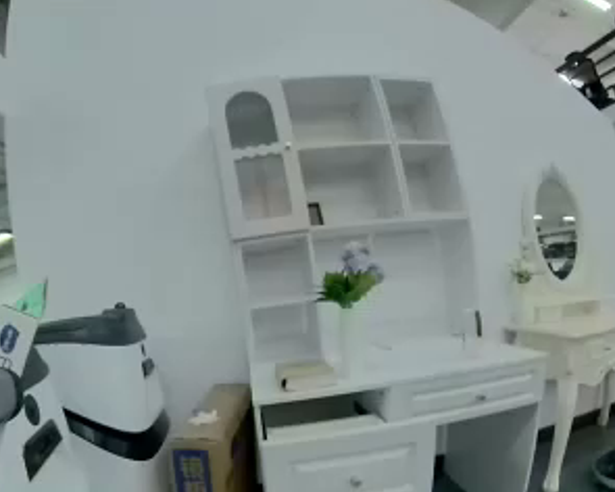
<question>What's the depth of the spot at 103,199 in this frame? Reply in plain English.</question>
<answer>Maybe 132 centimetres.</answer>
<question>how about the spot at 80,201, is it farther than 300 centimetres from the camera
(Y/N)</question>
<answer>N</answer>
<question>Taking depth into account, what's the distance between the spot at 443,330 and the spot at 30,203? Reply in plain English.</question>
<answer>Around 216 centimetres, point to point.</answer>
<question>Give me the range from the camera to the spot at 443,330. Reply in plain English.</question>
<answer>Its depth is about 156 centimetres.</answer>
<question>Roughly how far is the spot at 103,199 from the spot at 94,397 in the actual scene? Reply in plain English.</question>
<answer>~99 centimetres</answer>
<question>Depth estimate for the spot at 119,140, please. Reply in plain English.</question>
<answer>The camera is 138 centimetres from the spot at 119,140.</answer>
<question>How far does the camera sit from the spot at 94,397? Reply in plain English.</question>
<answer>68 centimetres or so.</answer>
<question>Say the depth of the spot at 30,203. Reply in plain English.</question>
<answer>About 124 centimetres.</answer>
